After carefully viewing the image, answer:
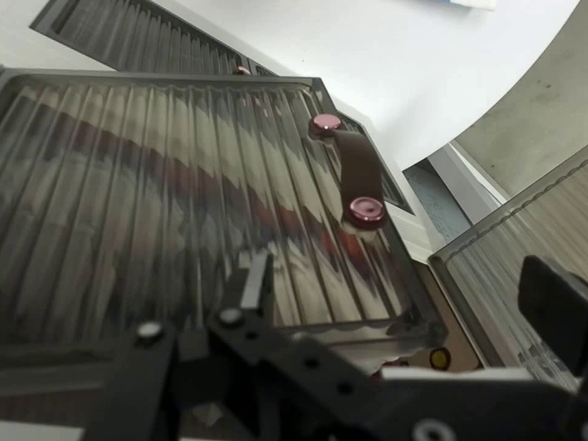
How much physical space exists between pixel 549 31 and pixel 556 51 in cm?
118.5

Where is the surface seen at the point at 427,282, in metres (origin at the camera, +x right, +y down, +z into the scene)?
(0.133, 0.062, 0.443)

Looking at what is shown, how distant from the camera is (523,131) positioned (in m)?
1.79

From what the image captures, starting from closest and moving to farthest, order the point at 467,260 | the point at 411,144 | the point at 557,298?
the point at 557,298
the point at 467,260
the point at 411,144

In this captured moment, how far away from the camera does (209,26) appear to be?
1.783ft

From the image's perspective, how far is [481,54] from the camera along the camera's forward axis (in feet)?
2.11

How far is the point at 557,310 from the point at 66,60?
1.124ft

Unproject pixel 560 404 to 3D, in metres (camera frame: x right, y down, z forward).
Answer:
(0.053, 0.036, 0.087)

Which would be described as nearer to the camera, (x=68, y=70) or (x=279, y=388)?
(x=279, y=388)

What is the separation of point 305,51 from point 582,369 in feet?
1.80

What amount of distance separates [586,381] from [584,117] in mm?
2042

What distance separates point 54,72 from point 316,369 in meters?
0.30

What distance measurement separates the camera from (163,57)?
428 millimetres

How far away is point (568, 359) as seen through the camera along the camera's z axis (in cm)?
12.9

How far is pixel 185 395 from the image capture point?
11.1 centimetres

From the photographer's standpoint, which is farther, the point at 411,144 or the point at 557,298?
the point at 411,144

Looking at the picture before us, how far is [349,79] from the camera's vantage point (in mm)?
635

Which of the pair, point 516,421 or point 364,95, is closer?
point 516,421

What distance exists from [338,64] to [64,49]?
374 mm

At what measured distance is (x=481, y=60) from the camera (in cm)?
64.8

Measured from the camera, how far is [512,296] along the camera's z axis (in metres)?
0.38

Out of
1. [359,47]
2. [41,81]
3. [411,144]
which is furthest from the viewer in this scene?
[411,144]

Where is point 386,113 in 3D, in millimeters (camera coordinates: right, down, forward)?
(141, -164, 681)
